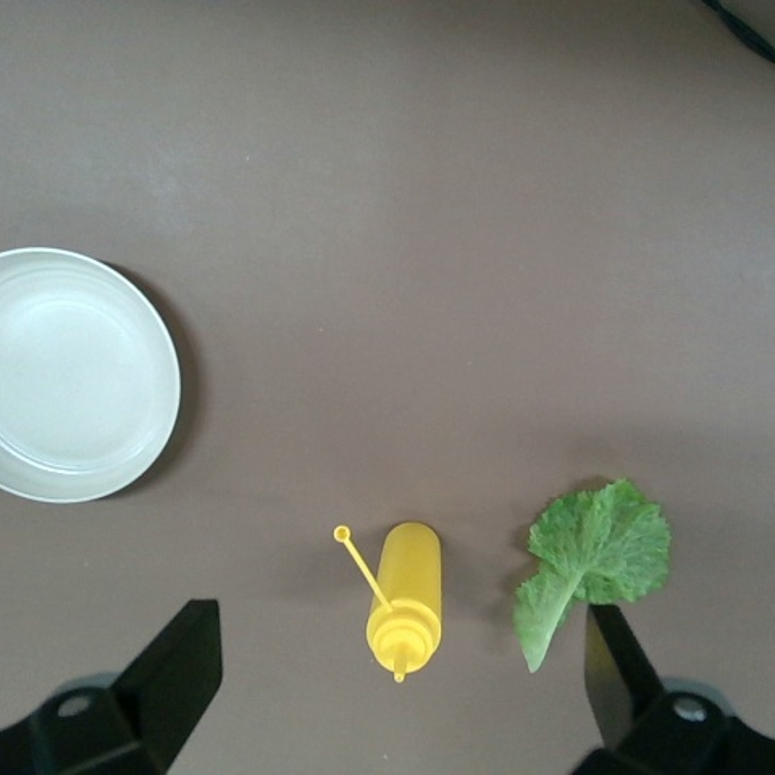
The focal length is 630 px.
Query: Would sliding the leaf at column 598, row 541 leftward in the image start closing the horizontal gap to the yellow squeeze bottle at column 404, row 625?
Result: Yes
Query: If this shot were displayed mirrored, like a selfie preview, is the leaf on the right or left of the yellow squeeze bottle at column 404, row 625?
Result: Left
